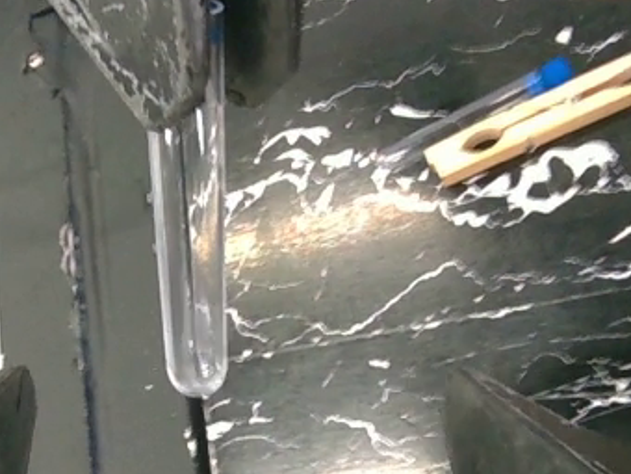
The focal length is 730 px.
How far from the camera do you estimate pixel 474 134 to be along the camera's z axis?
1.060 ft

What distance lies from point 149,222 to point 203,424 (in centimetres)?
11.1

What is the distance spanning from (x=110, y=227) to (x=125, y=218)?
10 mm

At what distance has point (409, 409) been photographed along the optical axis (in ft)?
1.049

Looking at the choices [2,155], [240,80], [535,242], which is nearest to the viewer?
[240,80]

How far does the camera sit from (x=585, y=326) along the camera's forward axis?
0.995 ft

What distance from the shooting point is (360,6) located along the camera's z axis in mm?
370

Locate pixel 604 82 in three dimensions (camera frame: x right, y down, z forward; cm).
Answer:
(11.6, -6.2, 31.0)

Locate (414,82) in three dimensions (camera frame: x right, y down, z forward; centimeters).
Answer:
(4.5, -7.2, 35.2)

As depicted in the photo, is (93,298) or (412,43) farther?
(93,298)

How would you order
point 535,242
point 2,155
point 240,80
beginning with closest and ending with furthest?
1. point 240,80
2. point 535,242
3. point 2,155

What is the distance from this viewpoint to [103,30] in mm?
106

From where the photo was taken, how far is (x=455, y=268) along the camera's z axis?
0.326m

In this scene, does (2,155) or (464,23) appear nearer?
(464,23)

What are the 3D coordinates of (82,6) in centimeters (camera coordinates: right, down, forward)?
(-3.4, -3.4, 10.6)

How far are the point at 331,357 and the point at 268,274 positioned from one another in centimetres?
5.2

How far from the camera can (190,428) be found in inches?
13.85

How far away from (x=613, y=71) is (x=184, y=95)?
25.0 centimetres

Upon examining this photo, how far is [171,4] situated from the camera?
9.6 centimetres

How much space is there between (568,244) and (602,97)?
6.0 cm

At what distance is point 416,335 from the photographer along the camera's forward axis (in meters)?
0.325

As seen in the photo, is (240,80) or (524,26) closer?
(240,80)

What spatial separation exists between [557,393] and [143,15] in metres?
0.253
